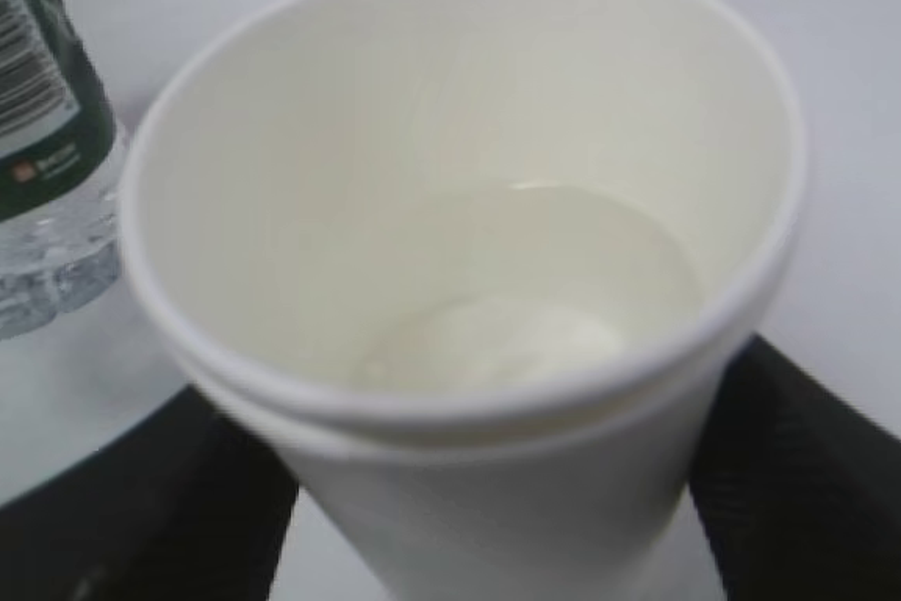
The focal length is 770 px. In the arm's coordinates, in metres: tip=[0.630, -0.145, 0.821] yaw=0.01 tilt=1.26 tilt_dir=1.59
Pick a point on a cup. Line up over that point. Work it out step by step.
Cup: pixel (468, 243)
Where the gripper would land: (498, 528)
Error right in the image ≈ -0.005 m
Error up in the image ≈ 0.019 m
Image right, in the arm's axes = (cos(yaw), sin(yaw)) = (cos(0.01), sin(0.01)) = (1.000, 0.010)
Image up, in the arm's axes = (-sin(yaw), cos(yaw)) = (-0.010, 1.000)
Move = error right × image right + error up × image up = -0.005 × (1.000, 0.010) + 0.019 × (-0.010, 1.000) = (-0.005, 0.019) m
Target = tip + move = (0.630, -0.145) + (-0.005, 0.019) = (0.625, -0.126) m
Distance to move = √((-0.005)² + 0.019²) = 0.01965 m
Lined up already (within 0.02 m)? 0.01965 < 0.02, so yes
